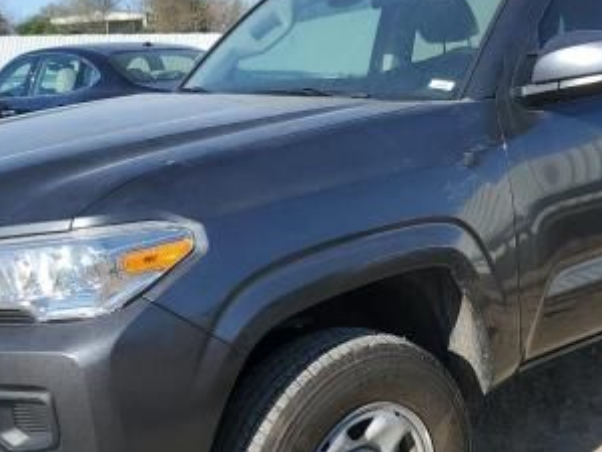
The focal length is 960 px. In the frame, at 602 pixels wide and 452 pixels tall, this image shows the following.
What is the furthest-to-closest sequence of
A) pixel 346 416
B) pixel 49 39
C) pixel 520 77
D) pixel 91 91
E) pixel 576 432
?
1. pixel 49 39
2. pixel 91 91
3. pixel 576 432
4. pixel 520 77
5. pixel 346 416

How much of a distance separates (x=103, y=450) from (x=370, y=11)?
1.96m

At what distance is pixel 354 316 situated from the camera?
9.21ft

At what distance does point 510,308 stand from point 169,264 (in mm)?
1106

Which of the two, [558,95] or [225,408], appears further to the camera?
[558,95]

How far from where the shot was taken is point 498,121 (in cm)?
276

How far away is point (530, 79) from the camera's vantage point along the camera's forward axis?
2.86 meters

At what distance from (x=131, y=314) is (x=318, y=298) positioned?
1.58 feet

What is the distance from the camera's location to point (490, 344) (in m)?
2.75

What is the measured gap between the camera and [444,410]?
260cm

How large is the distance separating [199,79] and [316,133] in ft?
4.79

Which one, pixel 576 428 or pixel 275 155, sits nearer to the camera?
pixel 275 155

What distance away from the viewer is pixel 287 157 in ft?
7.88

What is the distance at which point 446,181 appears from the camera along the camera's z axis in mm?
2604

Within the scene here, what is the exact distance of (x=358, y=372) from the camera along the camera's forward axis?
240 centimetres

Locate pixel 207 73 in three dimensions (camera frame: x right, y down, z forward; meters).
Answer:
(-0.36, -0.59, 3.89)

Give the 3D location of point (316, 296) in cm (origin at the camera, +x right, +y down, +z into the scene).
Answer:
(4, 17, 234)

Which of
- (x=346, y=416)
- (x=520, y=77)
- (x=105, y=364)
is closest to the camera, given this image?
(x=105, y=364)

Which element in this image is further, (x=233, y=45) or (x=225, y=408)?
(x=233, y=45)

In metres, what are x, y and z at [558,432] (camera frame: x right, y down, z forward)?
(1.03, 0.82, 3.71)

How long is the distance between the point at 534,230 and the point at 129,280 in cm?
126

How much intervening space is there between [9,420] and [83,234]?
44 cm

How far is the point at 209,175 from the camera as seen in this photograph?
2.29 meters
